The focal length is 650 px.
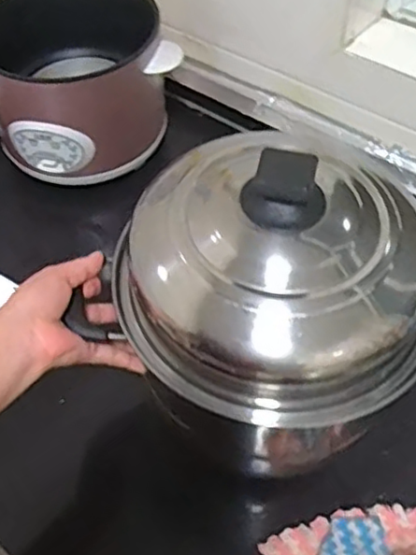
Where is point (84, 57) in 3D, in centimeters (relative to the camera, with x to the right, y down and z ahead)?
(-17.2, -30.7, 86.3)

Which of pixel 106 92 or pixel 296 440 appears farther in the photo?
pixel 106 92

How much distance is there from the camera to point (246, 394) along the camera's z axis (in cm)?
50.2

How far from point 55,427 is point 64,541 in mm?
122

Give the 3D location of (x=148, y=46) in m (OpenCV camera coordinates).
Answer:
(-0.071, -0.272, 0.732)

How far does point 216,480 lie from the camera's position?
2.128 ft

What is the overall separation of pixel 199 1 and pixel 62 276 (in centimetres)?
55.9

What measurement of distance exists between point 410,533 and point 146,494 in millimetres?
263

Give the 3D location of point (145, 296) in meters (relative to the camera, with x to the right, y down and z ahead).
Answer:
(-0.051, 0.014, 0.525)

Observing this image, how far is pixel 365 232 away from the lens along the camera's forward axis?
1.606ft

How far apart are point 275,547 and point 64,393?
12.39 inches

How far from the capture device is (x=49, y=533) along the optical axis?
761 millimetres

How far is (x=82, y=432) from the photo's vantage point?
2.593 ft

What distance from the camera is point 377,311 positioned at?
19.34 inches

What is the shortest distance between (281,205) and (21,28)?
534 mm

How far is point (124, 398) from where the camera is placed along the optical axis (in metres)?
0.790

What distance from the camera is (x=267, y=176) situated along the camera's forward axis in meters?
0.462

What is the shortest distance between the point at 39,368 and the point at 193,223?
16.3 cm

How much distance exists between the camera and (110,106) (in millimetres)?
755
